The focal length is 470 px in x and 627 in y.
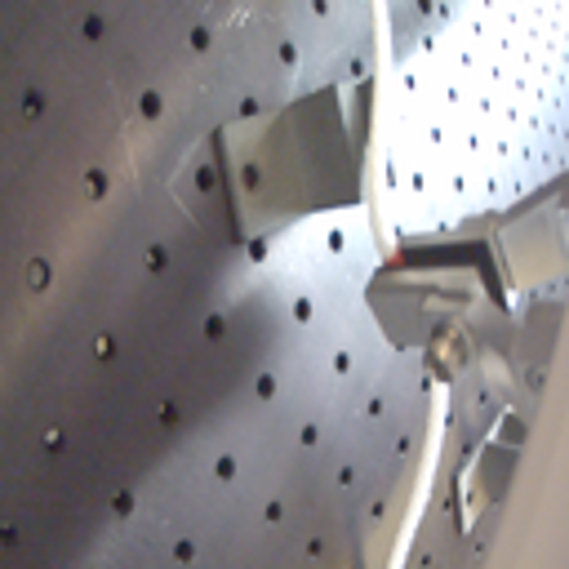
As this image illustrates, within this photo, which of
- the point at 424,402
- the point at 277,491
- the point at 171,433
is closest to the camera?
the point at 171,433

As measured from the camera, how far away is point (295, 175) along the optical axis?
0.155 metres

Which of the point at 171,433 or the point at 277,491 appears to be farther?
the point at 277,491

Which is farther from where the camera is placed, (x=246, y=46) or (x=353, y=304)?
(x=353, y=304)

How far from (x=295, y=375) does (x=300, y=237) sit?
3.6cm

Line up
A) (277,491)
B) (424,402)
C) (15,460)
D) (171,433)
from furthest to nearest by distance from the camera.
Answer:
(424,402)
(277,491)
(171,433)
(15,460)

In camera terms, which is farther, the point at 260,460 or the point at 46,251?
the point at 260,460

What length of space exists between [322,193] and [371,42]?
2.62 inches

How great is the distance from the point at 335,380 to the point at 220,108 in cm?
8.4

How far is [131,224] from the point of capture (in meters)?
0.125

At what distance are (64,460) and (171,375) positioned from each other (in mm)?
36

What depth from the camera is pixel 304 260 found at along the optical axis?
16.2cm

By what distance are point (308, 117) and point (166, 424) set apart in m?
0.084

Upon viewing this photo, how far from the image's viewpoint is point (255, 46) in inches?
5.85

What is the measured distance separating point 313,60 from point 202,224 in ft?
0.212

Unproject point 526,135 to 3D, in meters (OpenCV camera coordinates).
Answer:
(0.154, -0.074, 0.270)

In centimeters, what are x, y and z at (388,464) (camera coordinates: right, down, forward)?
(4.3, 5.7, 19.1)

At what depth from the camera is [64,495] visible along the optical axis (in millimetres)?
114

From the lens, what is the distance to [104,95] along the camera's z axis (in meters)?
0.119

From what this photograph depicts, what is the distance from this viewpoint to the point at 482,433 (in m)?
0.238

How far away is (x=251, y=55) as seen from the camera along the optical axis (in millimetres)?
148

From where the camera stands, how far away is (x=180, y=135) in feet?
0.438

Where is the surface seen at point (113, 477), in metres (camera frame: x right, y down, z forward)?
(-0.050, 0.040, 0.122)
